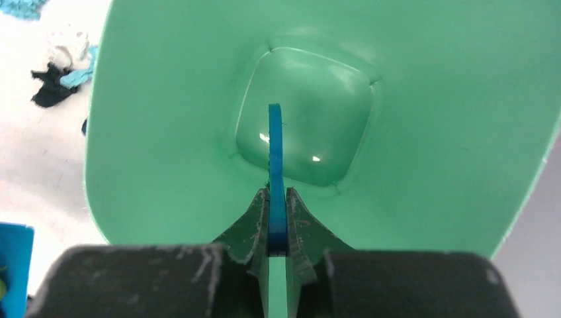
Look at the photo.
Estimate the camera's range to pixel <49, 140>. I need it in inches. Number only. 16.2
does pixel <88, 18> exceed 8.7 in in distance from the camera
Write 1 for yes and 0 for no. 1
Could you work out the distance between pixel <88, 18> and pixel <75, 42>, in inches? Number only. 1.5
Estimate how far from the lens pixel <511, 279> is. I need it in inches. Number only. 15.2
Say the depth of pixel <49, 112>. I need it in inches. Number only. 15.9
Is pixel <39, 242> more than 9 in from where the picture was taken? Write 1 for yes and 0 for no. 1
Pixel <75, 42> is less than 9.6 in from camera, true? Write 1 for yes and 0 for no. 0
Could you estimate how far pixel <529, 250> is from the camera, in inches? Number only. 15.0
